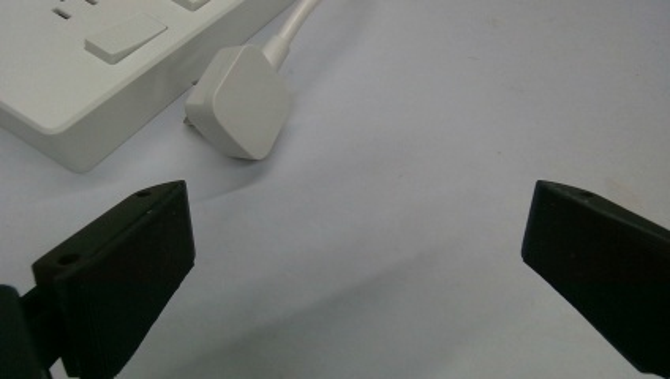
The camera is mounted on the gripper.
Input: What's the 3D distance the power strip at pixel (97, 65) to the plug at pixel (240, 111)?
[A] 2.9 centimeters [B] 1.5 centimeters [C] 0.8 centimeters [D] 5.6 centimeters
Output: [D] 5.6 centimeters
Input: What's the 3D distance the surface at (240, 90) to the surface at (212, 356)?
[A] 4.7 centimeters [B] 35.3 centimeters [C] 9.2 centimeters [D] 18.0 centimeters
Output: [C] 9.2 centimeters
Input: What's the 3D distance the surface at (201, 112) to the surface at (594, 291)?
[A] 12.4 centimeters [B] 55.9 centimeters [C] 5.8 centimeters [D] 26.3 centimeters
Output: [A] 12.4 centimeters
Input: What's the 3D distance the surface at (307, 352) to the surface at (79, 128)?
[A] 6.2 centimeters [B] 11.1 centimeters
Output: [B] 11.1 centimeters
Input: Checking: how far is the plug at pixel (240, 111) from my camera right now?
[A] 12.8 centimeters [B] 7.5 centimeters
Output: [A] 12.8 centimeters
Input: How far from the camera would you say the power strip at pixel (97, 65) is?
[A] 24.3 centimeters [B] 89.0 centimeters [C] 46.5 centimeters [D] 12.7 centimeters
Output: [D] 12.7 centimeters
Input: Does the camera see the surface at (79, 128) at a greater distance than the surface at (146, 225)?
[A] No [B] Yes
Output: [B] Yes
